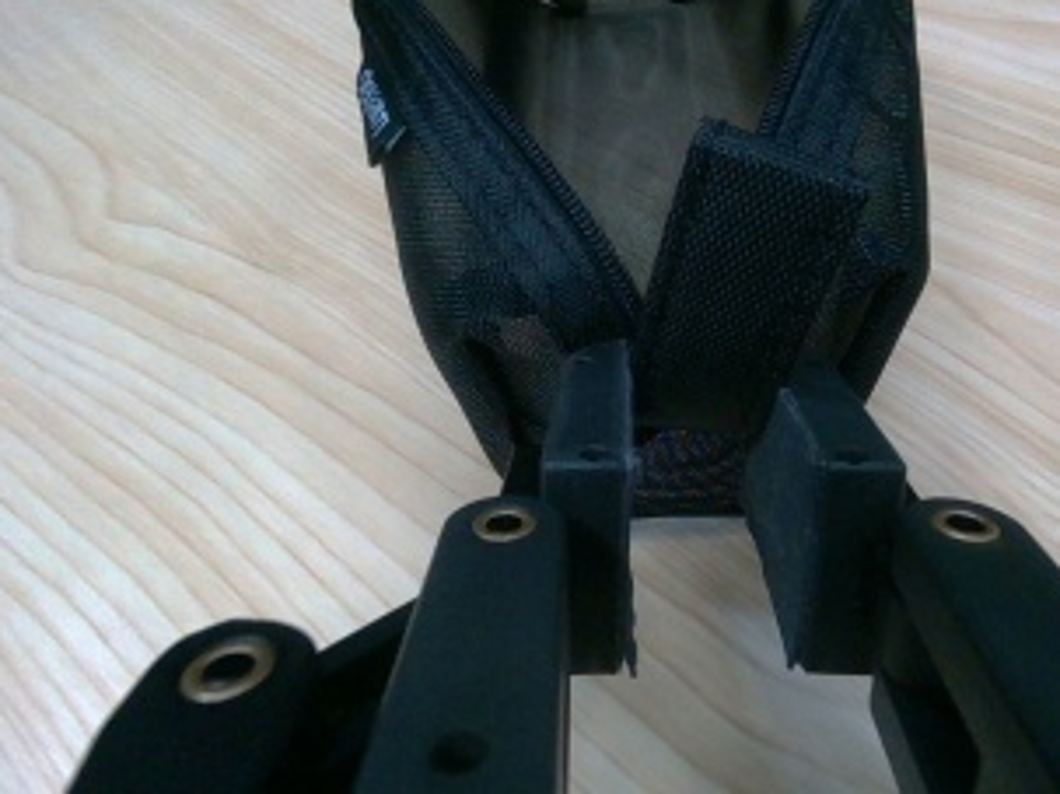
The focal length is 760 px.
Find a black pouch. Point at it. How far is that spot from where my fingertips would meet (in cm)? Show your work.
Where the fingertips would meet: at (674, 418), depth ~ 11.2 cm
Black pouch: at (648, 145), depth ~ 21.1 cm
Ahead = object depth - fingertip depth = 21.1 - 11.2 = 9.9 cm
Right of the fingertips ~ 0.1 cm
Down from the fingertips ~ -7.0 cm
Distance = sqrt(ahead**2 + right**2 + down**2) = sqrt(9.9**2 + 0.1**2 + (-7.0)**2) = 12.1 cm
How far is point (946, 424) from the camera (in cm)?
15.3
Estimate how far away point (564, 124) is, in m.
0.219
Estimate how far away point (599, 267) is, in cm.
8.9
